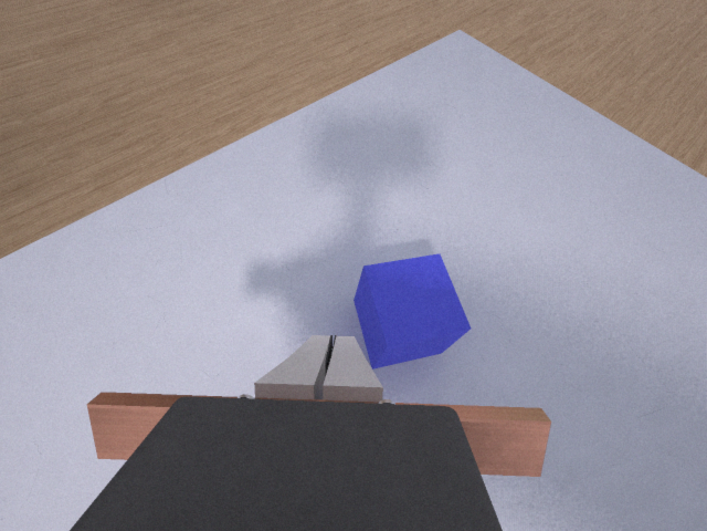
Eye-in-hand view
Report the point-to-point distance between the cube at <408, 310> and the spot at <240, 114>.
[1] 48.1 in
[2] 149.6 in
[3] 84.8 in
1
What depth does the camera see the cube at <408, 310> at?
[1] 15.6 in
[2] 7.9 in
2
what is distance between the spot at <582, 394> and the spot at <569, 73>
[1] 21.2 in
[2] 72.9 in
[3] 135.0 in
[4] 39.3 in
2
